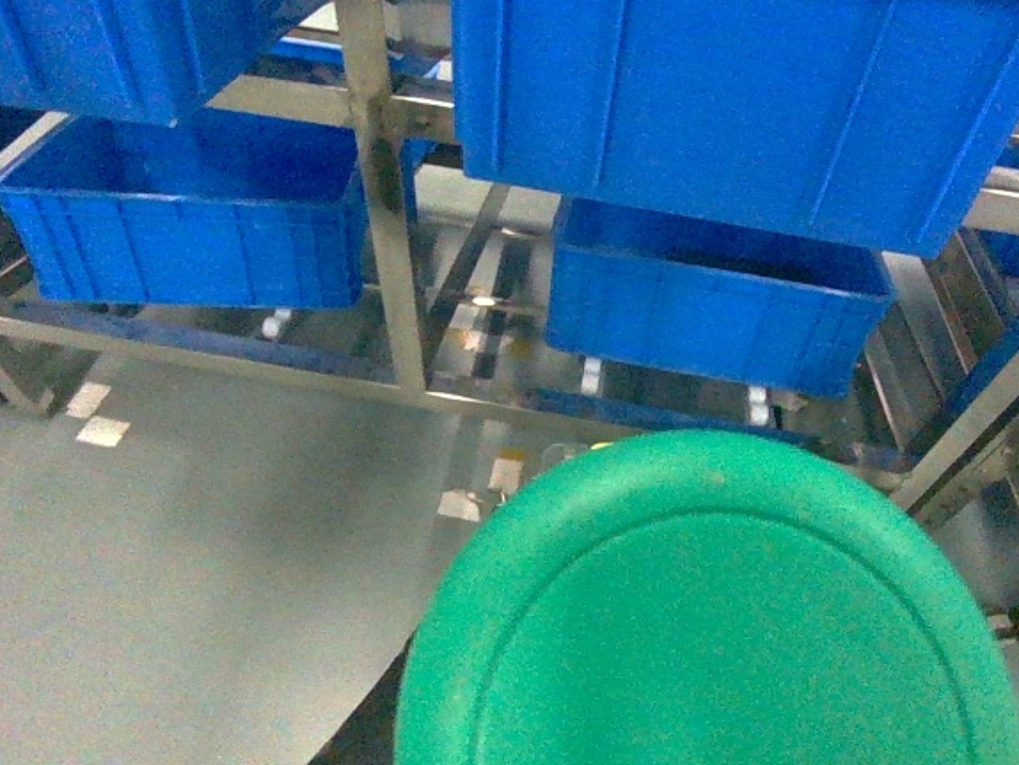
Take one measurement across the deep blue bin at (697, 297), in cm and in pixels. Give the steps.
Physical size ≈ 40.9 cm
Edge pixels: (555, 272), (871, 328)
Size in pixels = √((871 − 555)² + (328 − 272)²) = 321 px
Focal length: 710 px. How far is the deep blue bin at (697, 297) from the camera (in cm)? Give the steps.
Distance from the camera = focal length × physical size ÷ size in pixels = 710 × 40.9 ÷ 321 = 90.5 cm
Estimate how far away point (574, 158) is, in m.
0.45
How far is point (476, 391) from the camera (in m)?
0.93
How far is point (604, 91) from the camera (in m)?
0.41
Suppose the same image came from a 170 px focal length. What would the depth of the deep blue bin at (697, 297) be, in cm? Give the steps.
Distance from the camera = focal length × physical size ÷ size in pixels = 170 × 40.9 ÷ 321 = 21.7 cm
